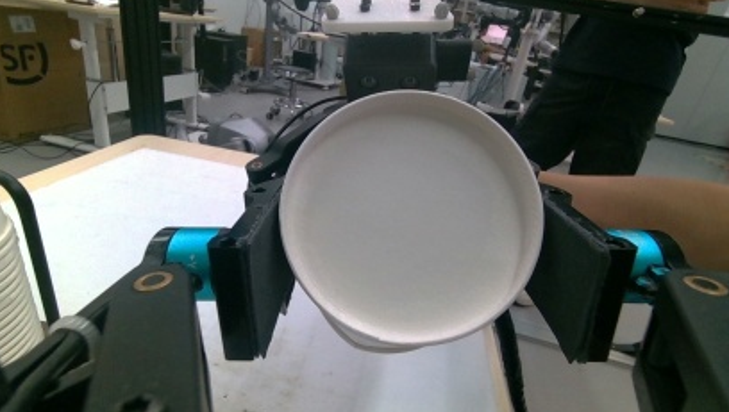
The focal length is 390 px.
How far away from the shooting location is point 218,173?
0.563m

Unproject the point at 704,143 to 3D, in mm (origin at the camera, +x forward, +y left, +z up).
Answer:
(4254, -3805, 700)

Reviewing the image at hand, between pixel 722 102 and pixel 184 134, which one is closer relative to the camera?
pixel 184 134

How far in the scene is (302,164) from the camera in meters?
0.083

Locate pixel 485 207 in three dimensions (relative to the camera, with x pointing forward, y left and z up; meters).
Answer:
(0.082, -0.026, 0.000)

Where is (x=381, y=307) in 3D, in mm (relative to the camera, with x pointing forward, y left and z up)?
(77, -3, -20)

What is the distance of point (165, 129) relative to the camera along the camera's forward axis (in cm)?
134.9

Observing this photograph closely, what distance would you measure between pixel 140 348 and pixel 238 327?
0.025 metres

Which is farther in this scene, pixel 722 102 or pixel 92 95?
pixel 722 102

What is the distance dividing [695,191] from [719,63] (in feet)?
17.311

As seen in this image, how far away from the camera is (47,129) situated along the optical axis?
212.9 centimetres

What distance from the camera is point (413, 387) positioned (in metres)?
0.281

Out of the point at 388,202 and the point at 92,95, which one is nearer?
the point at 388,202

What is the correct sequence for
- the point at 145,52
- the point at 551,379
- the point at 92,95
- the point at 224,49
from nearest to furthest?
the point at 551,379 < the point at 145,52 < the point at 92,95 < the point at 224,49

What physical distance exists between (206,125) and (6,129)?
96.0cm

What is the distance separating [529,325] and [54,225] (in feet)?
4.451

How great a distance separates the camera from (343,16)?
15.4 cm

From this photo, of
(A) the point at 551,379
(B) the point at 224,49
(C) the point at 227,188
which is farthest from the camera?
(B) the point at 224,49

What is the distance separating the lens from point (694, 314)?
2.15 inches

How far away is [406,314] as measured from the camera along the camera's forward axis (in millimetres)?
77

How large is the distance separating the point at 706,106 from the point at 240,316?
561.5 centimetres

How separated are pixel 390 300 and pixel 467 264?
0.018m

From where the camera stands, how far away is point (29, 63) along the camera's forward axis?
1978 mm
